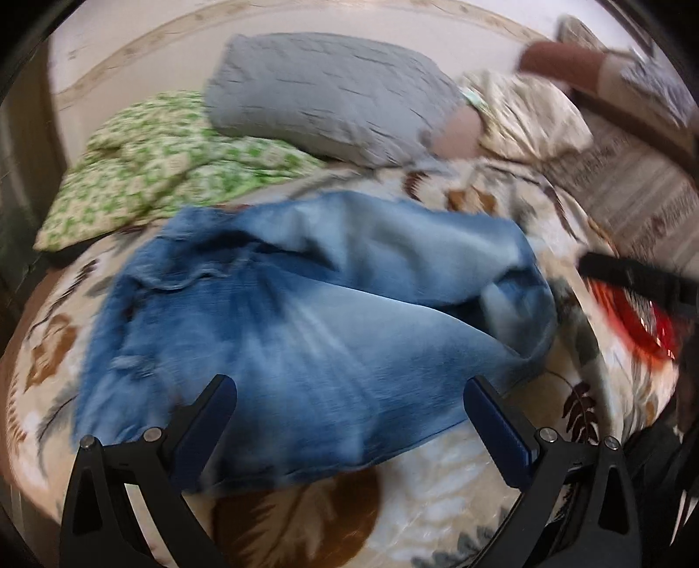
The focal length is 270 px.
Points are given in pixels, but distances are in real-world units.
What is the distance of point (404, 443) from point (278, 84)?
2.057 ft

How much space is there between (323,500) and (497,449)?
0.414 feet

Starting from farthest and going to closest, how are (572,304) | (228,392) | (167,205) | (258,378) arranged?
(167,205) → (572,304) → (258,378) → (228,392)

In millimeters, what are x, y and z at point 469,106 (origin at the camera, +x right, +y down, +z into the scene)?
(328, -528, 533)

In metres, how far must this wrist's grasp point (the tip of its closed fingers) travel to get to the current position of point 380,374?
0.06

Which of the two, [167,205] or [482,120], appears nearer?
[167,205]

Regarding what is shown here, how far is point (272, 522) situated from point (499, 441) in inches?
6.09

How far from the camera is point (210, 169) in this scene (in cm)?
41.9

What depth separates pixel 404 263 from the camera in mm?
213

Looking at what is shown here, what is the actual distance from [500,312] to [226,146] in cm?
56.9

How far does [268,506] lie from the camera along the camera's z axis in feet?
0.45

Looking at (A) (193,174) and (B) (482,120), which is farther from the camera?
(B) (482,120)

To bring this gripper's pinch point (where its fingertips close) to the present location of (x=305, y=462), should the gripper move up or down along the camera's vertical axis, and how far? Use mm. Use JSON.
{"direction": "down", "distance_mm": 66}

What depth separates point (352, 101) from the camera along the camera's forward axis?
0.41 m

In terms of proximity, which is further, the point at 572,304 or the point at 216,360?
the point at 572,304

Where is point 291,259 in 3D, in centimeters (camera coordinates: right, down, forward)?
(-5.6, -4.0, 25.5)

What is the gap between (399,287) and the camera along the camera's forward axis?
8.45 inches

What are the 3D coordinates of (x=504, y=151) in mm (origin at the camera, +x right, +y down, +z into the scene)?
(430, -411, 566)

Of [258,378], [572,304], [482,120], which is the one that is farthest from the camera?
[482,120]

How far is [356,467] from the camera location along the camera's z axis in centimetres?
14.5

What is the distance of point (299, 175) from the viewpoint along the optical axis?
48.5cm

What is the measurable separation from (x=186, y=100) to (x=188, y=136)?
0.15 meters

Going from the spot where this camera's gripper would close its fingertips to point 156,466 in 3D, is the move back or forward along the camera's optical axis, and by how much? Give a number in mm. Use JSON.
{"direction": "back", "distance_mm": 82}

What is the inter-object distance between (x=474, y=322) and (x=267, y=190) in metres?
0.42

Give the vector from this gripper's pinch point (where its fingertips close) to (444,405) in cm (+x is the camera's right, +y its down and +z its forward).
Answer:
(6.2, 3.2, 2.4)

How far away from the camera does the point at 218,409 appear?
0.09m

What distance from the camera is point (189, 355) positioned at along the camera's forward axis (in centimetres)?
17.5
